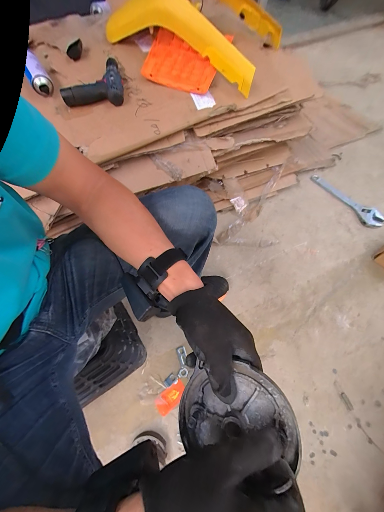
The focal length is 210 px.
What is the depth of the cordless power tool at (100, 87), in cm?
71.3
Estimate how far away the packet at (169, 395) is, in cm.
61.8
